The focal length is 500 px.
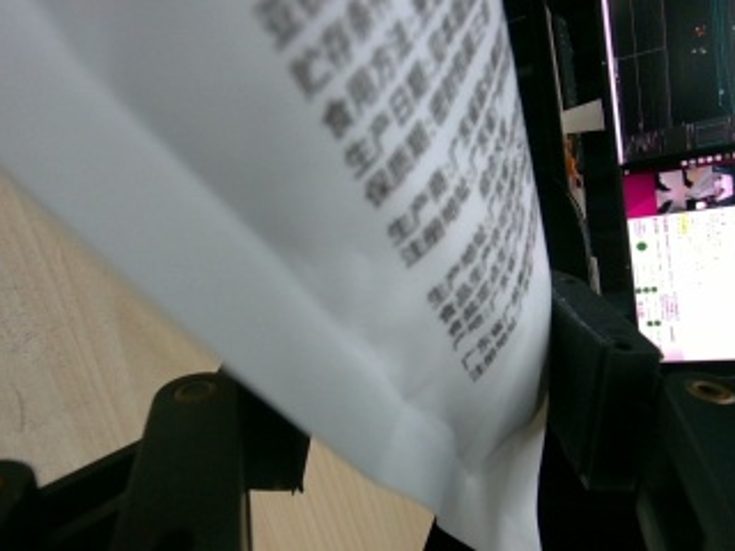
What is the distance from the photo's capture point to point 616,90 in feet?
8.61

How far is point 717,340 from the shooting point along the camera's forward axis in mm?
2616

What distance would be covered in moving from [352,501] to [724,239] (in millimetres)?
2925

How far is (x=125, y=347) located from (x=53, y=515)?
140mm

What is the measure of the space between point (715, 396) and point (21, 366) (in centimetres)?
18.0

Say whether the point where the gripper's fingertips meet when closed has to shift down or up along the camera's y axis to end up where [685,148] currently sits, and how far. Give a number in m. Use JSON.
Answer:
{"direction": "up", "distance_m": 0.681}

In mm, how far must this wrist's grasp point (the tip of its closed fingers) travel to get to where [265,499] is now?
187

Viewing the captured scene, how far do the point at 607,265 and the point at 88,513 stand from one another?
120.08 inches

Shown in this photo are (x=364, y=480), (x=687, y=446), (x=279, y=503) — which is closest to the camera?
(x=687, y=446)

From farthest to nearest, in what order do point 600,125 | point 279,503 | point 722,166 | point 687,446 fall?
point 722,166 → point 600,125 → point 279,503 → point 687,446

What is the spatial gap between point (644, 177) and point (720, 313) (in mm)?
827

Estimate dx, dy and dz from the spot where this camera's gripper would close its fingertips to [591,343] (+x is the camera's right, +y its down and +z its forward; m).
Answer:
(0.023, 0.004, -0.036)

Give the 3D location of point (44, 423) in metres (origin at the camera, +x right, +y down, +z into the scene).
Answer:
(-0.103, 0.047, 0.161)

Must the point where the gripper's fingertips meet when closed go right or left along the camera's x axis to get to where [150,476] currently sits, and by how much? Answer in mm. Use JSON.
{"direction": "left", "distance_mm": 36}

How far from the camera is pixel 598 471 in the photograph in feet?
0.26

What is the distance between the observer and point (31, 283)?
0.16 m

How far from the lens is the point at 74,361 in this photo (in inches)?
6.76

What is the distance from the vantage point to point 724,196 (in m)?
2.53

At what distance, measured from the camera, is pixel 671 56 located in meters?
2.49

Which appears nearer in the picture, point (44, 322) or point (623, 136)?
point (44, 322)

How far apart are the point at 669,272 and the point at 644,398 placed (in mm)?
3038

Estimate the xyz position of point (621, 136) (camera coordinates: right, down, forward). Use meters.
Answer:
(1.383, -0.757, 2.671)

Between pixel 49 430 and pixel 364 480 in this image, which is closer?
pixel 49 430

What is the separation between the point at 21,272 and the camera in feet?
0.53

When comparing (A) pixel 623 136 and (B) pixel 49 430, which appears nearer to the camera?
(B) pixel 49 430

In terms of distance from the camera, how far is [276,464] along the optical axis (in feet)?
0.25

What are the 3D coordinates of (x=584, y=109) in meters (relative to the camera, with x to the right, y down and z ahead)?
(1.037, -0.795, 2.346)
